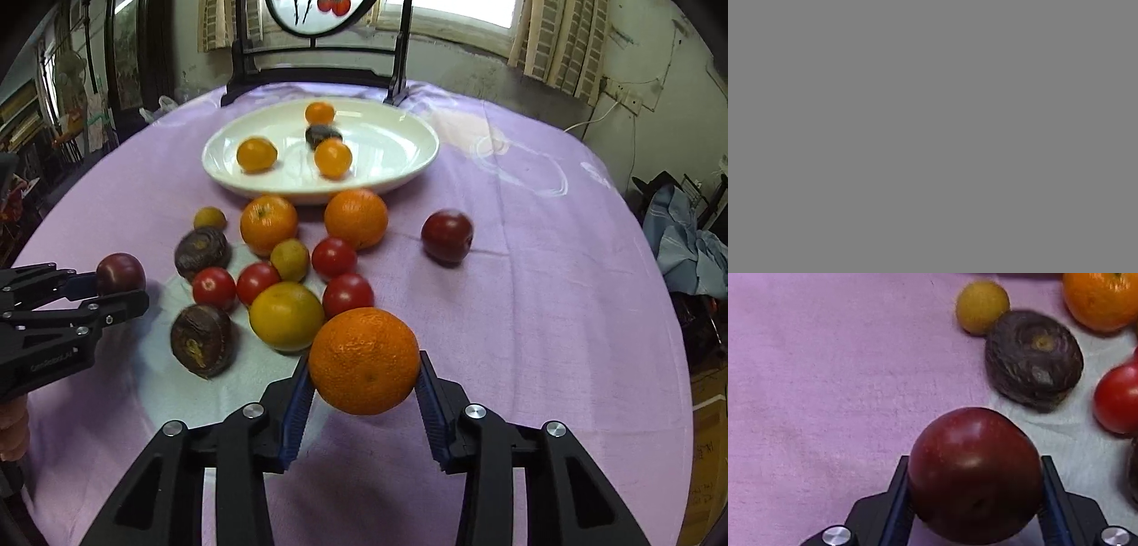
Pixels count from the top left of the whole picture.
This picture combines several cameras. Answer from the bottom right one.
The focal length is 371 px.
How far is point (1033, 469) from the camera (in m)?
0.103
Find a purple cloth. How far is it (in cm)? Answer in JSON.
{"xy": [740, 341], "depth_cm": 16.9}
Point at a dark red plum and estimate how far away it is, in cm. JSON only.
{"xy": [974, 475], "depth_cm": 9.4}
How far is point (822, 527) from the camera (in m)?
0.127
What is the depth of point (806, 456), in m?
0.141
